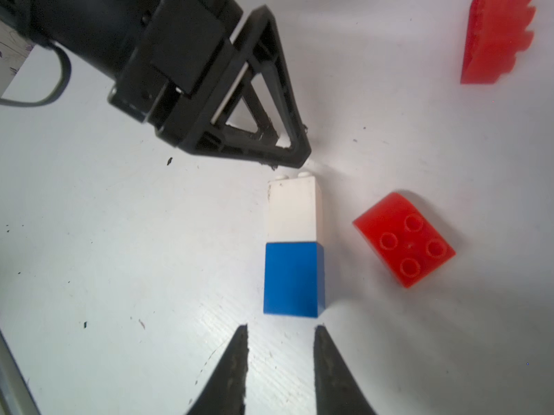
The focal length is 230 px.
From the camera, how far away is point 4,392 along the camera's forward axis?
0.734ft

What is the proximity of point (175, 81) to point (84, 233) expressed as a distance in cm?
23.1

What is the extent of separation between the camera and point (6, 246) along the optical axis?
28.3 cm

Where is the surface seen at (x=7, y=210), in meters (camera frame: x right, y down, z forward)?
(-0.355, 0.003, 0.303)

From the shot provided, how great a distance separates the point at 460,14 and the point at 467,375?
0.733 feet

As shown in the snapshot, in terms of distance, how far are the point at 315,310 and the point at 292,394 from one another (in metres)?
0.06

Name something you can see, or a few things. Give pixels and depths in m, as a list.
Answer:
- short red brick (405, 240): 0.132 m
- white brick (292, 210): 0.147 m

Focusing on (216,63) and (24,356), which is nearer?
(216,63)

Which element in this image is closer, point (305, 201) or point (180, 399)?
point (305, 201)

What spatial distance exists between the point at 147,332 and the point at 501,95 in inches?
11.84

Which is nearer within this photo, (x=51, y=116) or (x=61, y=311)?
(x=61, y=311)

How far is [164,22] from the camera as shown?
87 millimetres

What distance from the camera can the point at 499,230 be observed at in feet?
0.44

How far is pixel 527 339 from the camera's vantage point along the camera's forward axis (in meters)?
0.12

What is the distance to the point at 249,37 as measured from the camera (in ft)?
0.33

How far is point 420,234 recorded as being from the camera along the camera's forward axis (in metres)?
0.13

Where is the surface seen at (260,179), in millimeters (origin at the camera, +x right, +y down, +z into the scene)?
(-14, -21, 190)

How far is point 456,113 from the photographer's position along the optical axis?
0.15 m
